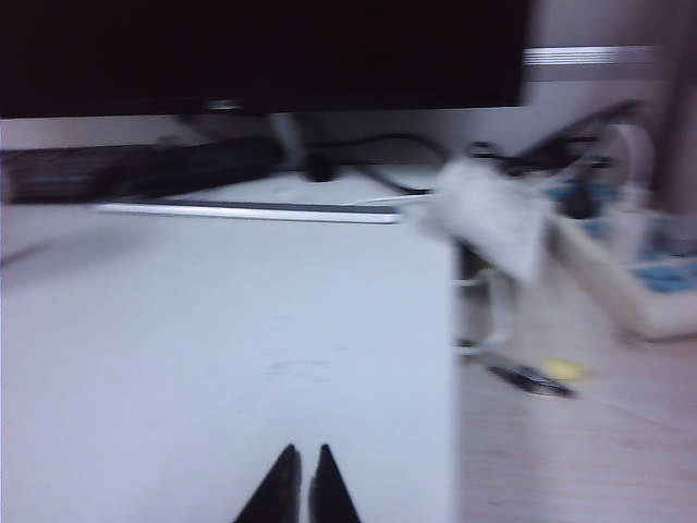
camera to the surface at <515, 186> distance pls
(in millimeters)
From the viewpoint of this photo, the surface at <515, 186> is 495 mm away.
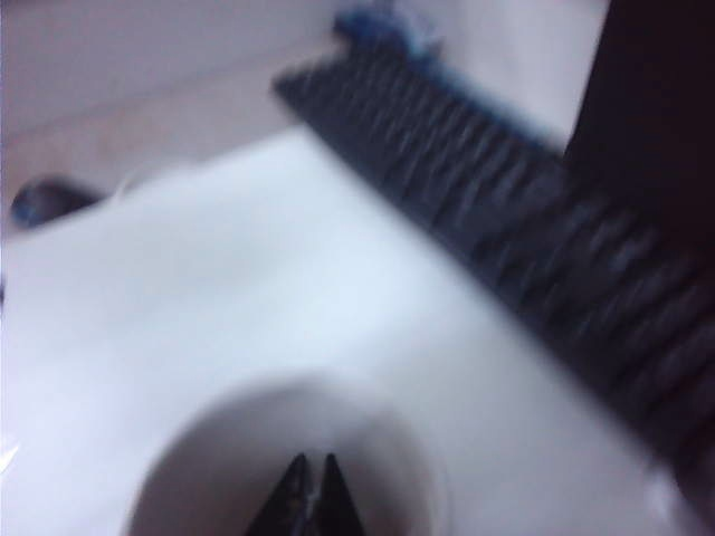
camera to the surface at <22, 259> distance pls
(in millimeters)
From the viewpoint of this photo, the surface at <22, 259> is 375 mm away.
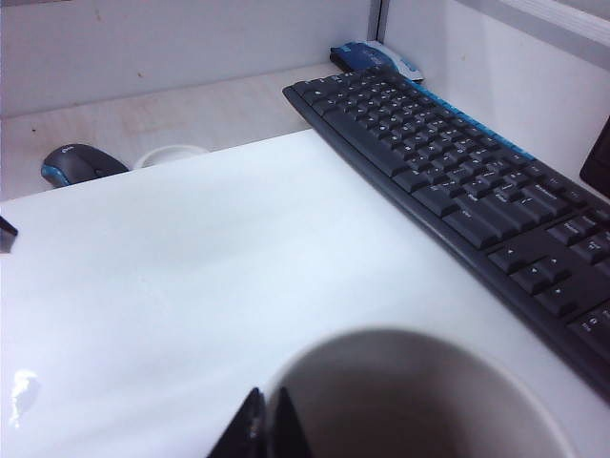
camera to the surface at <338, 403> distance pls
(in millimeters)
From the viewpoint of this photo, the surface at <338, 403> is 142 mm away.
